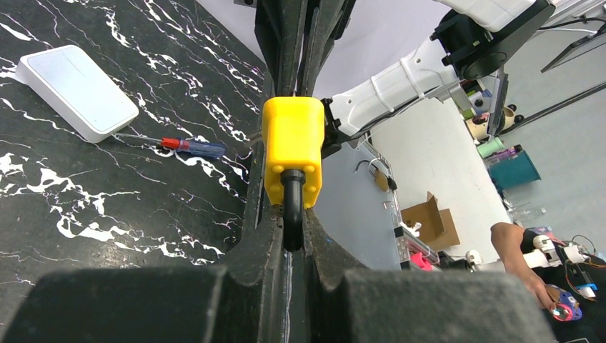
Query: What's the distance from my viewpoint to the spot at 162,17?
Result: Somewhere near 530 mm.
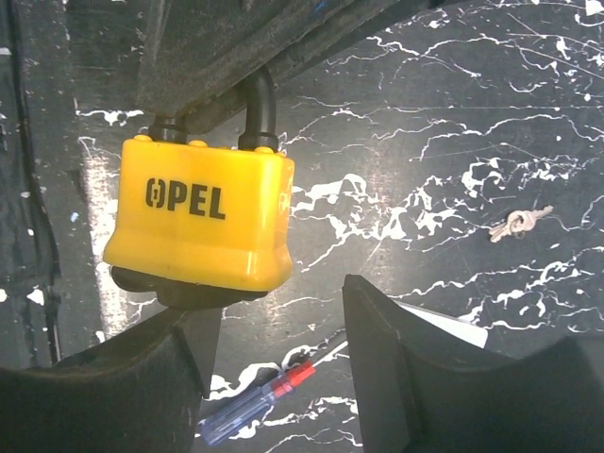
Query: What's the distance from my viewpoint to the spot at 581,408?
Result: Somewhere near 35 mm.
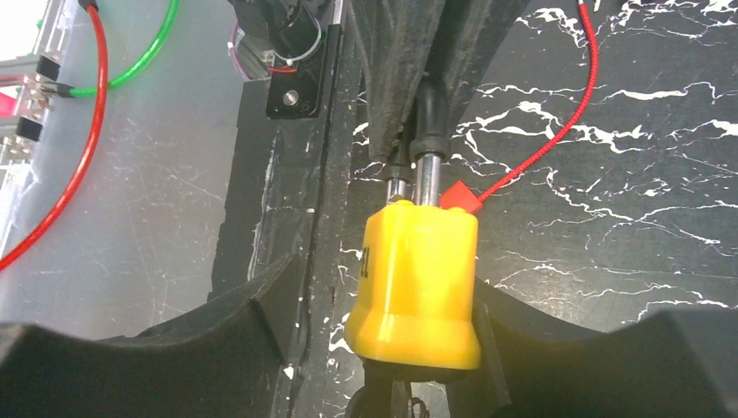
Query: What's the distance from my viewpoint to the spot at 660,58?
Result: Somewhere near 345 mm.
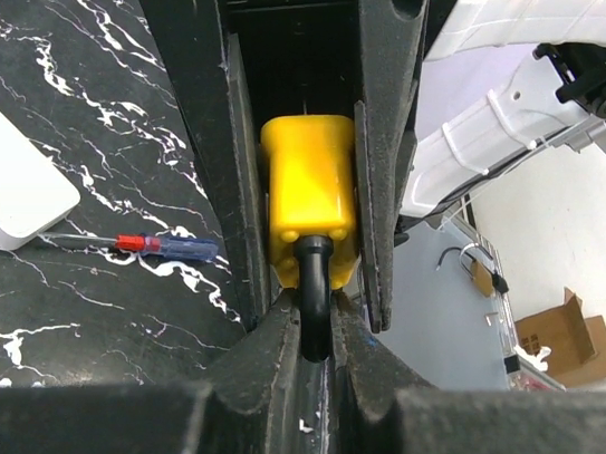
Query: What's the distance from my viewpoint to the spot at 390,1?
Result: Somewhere near 115 mm.
